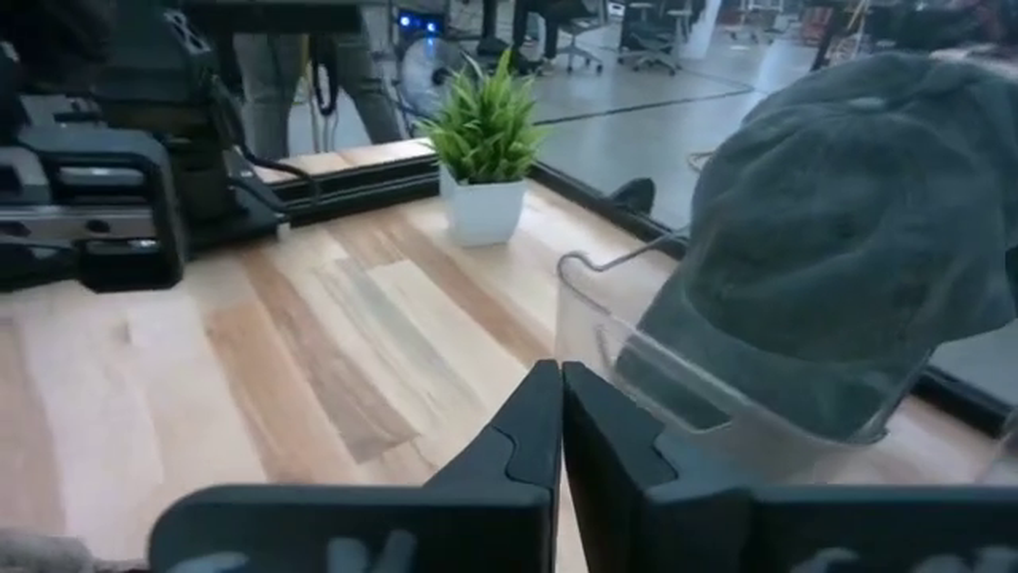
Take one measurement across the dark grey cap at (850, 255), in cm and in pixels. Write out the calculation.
Real span ≈ 16.9 cm
Edges: (850, 62), (850, 360)
Span in the image = 360 − 62 = 298 px
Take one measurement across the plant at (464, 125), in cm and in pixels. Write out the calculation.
Real span ≈ 9.5 cm
Edges: (426, 134), (532, 111)
Span in the image = √((532 − 426)² + (134 − 111)²) = 108 px
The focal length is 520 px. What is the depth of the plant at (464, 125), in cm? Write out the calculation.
Distance from the camera = focal length × real span / span in the image = 520 × 9.5 / 108 = 45.7 cm
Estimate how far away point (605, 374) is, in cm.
27.8
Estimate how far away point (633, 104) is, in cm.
404.3
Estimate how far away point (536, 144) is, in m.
0.460
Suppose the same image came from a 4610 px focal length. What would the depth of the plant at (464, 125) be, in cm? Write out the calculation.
Distance from the camera = focal length × real span / span in the image = 4610 × 9.5 / 108 = 405.5 cm
